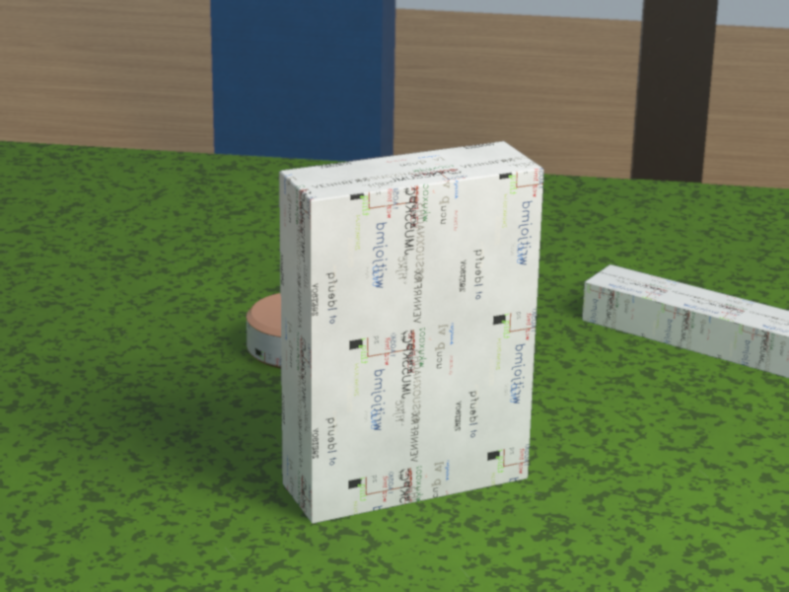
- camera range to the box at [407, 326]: 1.21 m
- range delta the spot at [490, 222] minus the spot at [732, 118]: -3.80 m
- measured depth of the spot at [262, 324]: 1.45 m
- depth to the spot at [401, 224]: 1.17 m
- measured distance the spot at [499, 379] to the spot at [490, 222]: 0.12 m
